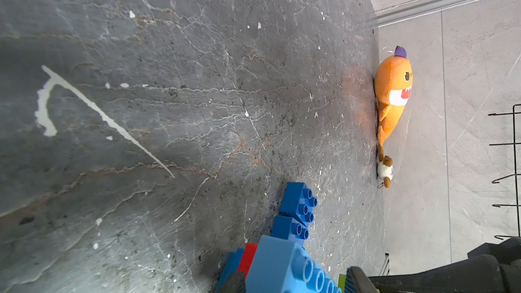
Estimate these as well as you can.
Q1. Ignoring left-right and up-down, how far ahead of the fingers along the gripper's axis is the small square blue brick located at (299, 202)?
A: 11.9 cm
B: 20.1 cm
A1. A

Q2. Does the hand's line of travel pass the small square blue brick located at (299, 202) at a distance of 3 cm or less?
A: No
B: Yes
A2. A

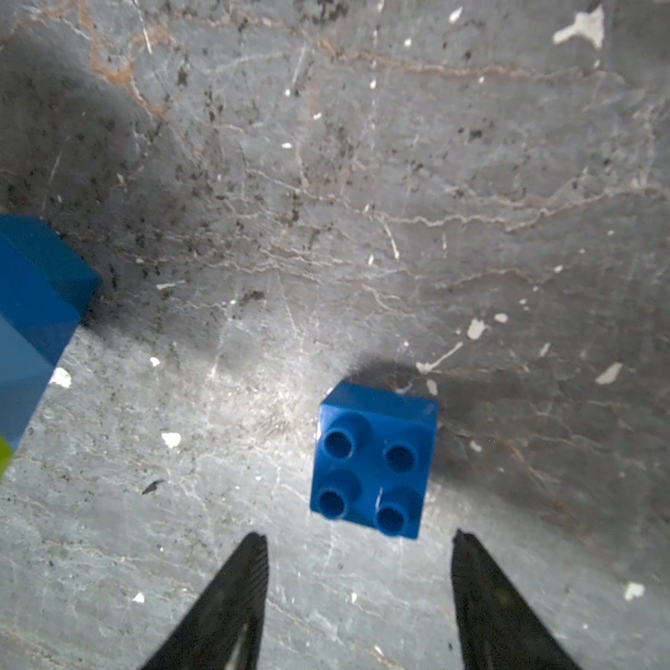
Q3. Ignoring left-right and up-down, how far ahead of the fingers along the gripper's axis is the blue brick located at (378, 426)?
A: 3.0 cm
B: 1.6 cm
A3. B

